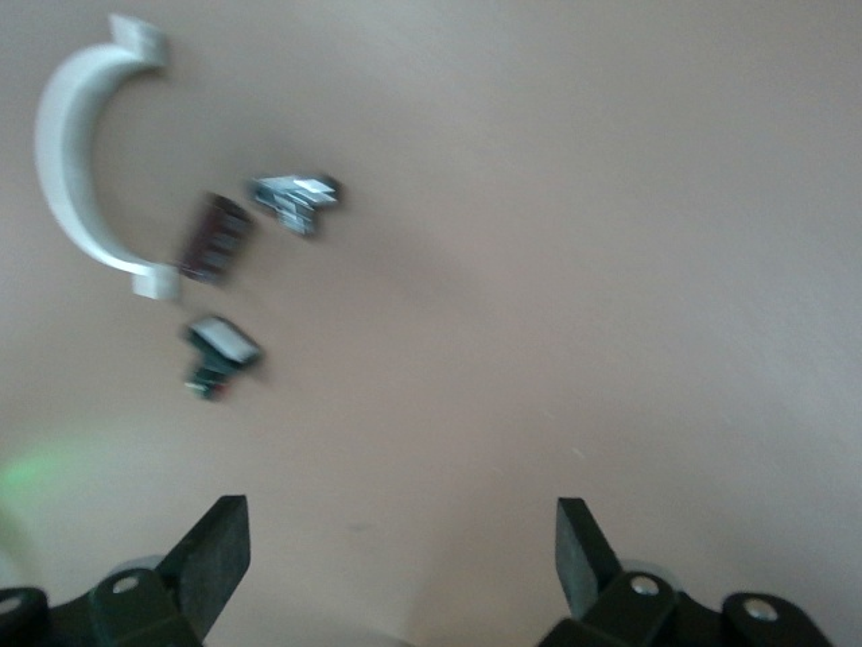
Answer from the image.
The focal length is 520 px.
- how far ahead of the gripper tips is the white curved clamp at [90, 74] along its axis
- 9.5 inches
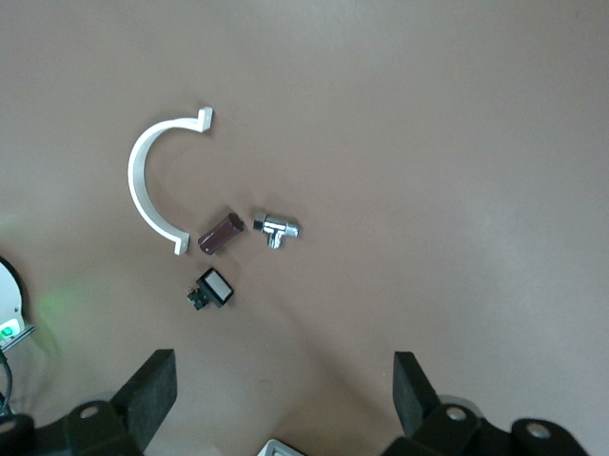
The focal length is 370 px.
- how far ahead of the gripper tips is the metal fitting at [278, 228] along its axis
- 12.3 inches
